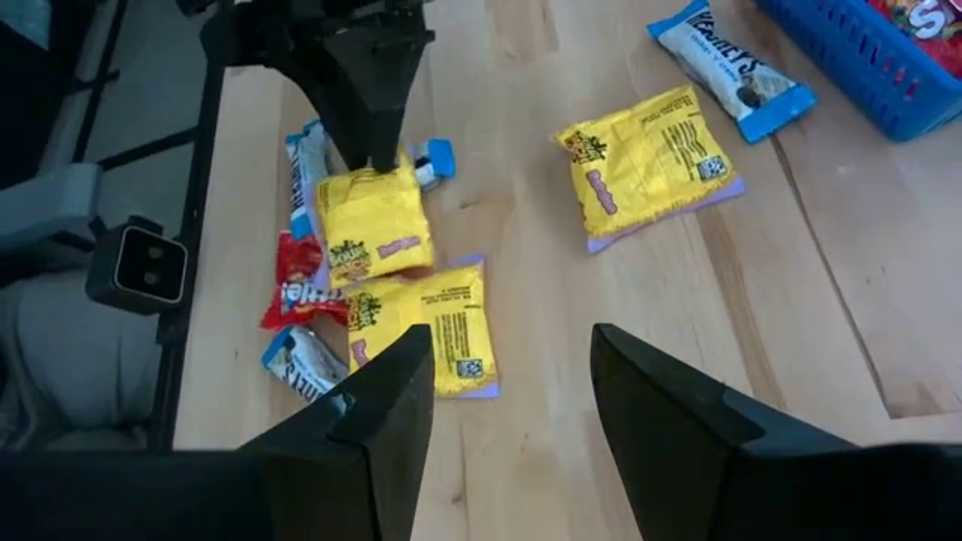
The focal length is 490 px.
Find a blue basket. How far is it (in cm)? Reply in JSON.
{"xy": [907, 92], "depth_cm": 19.1}
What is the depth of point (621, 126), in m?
0.25
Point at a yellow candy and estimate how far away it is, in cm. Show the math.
Pixel: (650, 160)
Edge pixels: (574, 186), (713, 137)
Size in pixels = √((713 - 574)² + (186 - 137)²) = 147 px
Actual size ≈ 6.8 cm
Distance = focal length · actual size / size in pixels = 490 · 6.8 / 147 = 22.7 cm
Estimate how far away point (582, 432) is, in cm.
22.1
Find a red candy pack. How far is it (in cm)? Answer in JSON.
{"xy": [302, 301], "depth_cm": 27.3}
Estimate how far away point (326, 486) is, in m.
0.05
